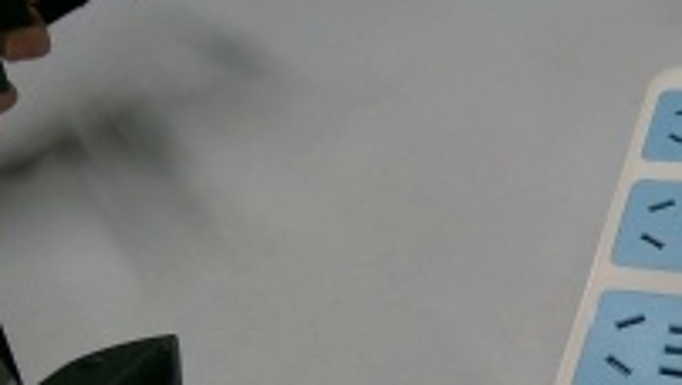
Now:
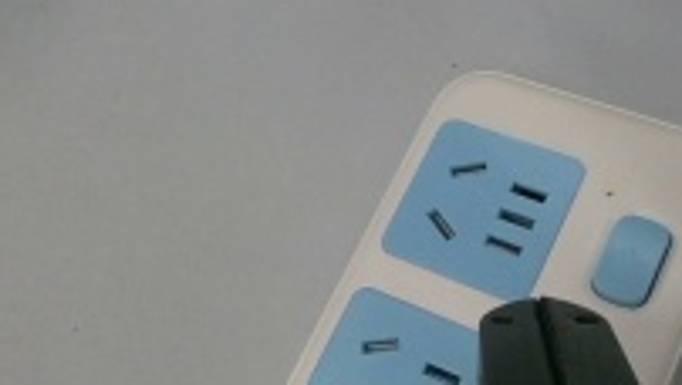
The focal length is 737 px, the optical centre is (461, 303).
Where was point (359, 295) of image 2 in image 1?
[636, 184]
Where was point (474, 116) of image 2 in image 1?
[680, 85]
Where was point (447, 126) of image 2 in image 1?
[663, 94]
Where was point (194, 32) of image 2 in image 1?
[439, 122]
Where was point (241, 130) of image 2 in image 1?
[490, 164]
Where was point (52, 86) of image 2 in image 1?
[339, 172]
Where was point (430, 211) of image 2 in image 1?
[669, 134]
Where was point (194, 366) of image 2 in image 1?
[493, 300]
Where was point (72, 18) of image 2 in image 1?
[345, 134]
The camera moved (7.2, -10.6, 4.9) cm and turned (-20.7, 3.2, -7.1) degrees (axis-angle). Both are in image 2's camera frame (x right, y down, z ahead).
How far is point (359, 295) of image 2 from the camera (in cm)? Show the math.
Same point in image 1: (636, 184)
Lens distortion: small
With the camera's turn undone = (636, 184) rotated by (20.7, -3.2, 7.1) degrees = (645, -91)
Disparity in y = -91 − 295 = -386 px
Pixels from centre = -91 − 303 = -394 px
Depth = (focal length × move down − pixels from centre × move ahead) / disparity = (737 × (-10.6) − (-394) × 4.9) / (-386) = (-7812.2 − (-1930.6)) / (-386) = -5881.6 / (-386) = 15.2 cm
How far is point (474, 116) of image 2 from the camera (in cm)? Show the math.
Same point in image 1: (680, 85)
Lens distortion: small
With the camera's turn undone = (680, 85) rotated by (20.7, -3.2, 7.1) degrees = (721, -213)
Disparity in y = -213 − 116 = -329 px
Pixels from centre = -213 − 303 = -516 px
Depth = (focal length × move down − pixels from centre × move ahead) / disparity = (737 × (-10.6) − (-516) × 4.9) / (-329) = (-7812.2 − (-2528.4)) / (-329) = -5283.8 / (-329) = 16.1 cm
